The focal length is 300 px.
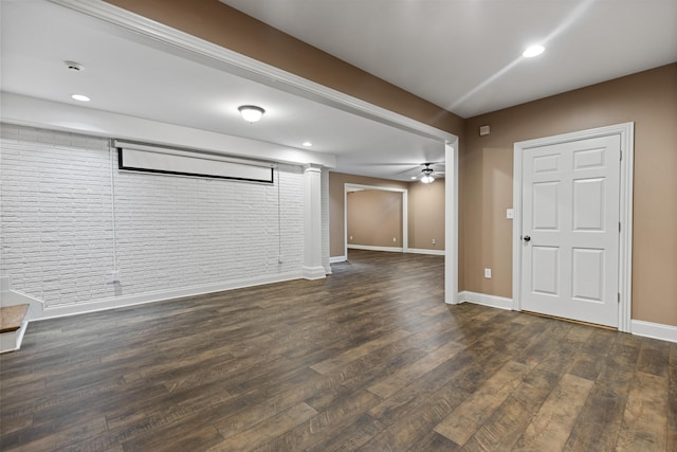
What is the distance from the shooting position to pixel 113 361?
256cm

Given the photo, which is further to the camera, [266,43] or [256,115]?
[256,115]

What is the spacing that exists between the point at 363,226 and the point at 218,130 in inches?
325

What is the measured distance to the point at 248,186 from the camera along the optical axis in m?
5.53

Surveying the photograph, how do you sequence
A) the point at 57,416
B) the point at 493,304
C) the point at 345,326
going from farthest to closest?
the point at 493,304
the point at 345,326
the point at 57,416

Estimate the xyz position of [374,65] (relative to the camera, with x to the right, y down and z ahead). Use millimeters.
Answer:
(338, -1490, 2820)

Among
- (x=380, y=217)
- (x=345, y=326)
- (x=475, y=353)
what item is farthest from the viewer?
(x=380, y=217)

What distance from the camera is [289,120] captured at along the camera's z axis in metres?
4.20

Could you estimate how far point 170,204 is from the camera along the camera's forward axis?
4.65 metres

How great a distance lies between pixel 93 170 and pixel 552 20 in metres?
5.19

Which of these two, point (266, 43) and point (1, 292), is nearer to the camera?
point (266, 43)

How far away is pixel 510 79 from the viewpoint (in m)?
3.12

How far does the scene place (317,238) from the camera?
244 inches

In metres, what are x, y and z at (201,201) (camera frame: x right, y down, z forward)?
(-2.24, -0.40, 4.97)

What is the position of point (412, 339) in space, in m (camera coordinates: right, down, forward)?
(0.72, 1.11, 2.98)

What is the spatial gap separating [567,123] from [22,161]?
6.33m

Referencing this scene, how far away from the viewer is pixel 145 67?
2.71 metres

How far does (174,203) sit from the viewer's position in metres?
4.68

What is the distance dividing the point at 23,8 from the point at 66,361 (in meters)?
2.63

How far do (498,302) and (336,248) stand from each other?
520 centimetres

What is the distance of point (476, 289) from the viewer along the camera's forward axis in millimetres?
4234

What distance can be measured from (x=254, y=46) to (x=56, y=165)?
133 inches

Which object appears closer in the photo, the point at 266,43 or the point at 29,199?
the point at 266,43
